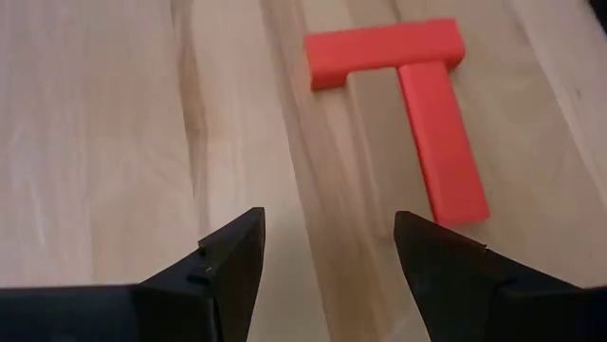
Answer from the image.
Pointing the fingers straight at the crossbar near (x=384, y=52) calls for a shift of 2.8 centimeters right and 6.0 centimeters up.
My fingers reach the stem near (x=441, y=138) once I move 5.1 centimeters right, 2.3 centimeters up and 3.9 centimeters forward.
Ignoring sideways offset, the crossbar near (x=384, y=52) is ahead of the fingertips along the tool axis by 6.4 centimeters.
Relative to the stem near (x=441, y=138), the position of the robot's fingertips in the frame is lower.
